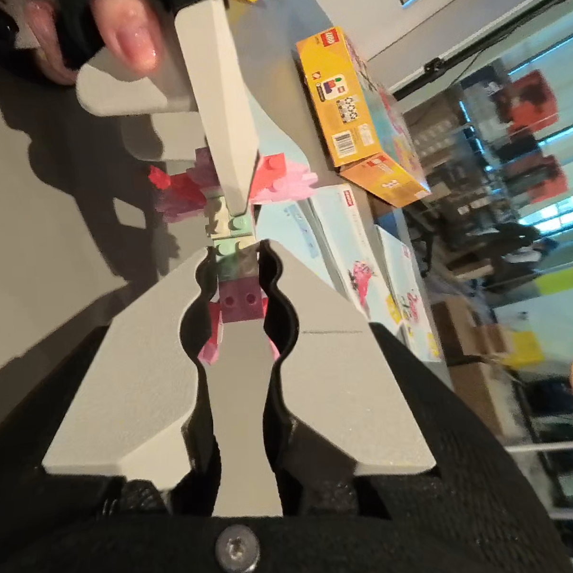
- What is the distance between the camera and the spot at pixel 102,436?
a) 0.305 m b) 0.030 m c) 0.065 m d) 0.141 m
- c
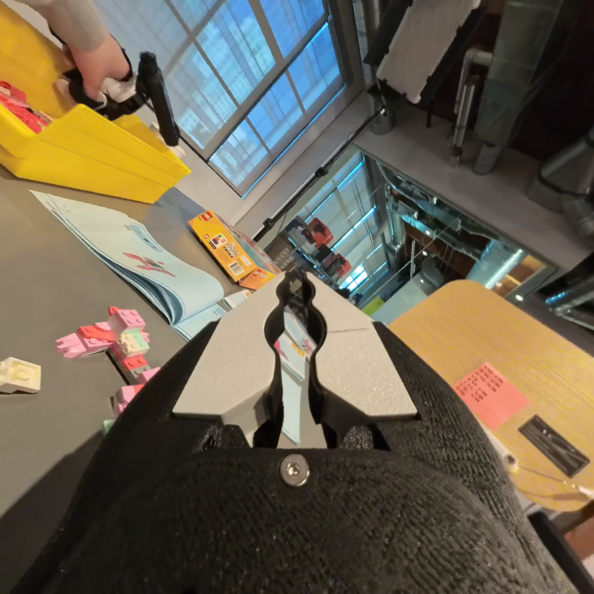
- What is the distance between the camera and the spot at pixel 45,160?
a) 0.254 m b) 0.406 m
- a
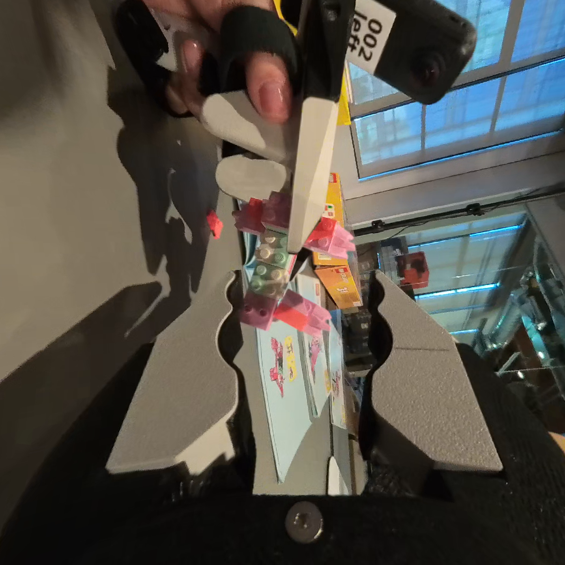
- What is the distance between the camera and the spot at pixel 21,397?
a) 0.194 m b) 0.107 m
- b
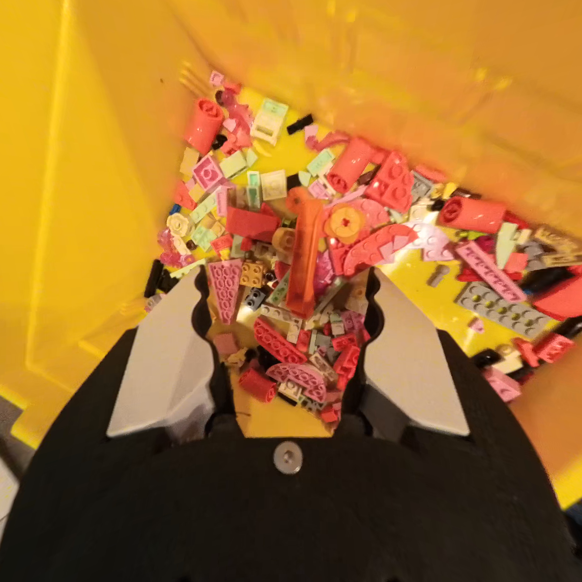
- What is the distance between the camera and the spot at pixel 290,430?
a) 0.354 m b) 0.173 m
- b
